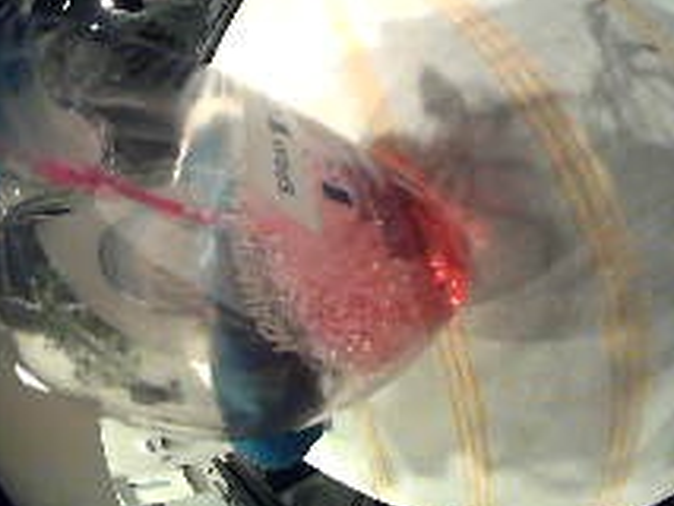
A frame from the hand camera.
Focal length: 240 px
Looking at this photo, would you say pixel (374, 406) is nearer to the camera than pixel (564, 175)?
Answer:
Nope
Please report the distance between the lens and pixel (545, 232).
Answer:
About 0.061 metres
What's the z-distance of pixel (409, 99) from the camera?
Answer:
About 0.097 metres
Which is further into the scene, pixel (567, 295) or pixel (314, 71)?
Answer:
Pixel (314, 71)
